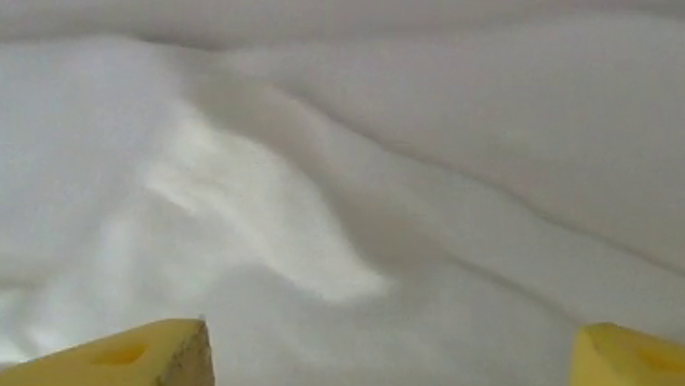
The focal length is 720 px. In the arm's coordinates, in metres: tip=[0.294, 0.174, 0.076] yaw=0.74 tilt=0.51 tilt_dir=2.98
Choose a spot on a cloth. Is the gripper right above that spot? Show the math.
Cloth: pixel (403, 210)
Spot straight below the gripper: (486, 238)
Error right in the image ≈ -0.019 m
Error up in the image ≈ 0.005 m
Image right, in the arm's axes = (cos(yaw), sin(yaw)) = (cos(0.74), sin(0.74)) = (0.738, 0.674)
Image up, in the arm's axes = (-sin(yaw), cos(yaw)) = (-0.674, 0.738)
Move = error right × image right + error up × image up = -0.019 × (0.738, 0.674) + 0.005 × (-0.674, 0.738) = (-0.017, -0.009) m
Target = tip + move = (0.294, 0.174) + (-0.017, -0.009) = (0.277, 0.165) m
Length of the move = √((-0.017)² + (-0.009)²) = 0.019 m
Lined up (within 0.02 m)? 0.019 < 0.02, so yes
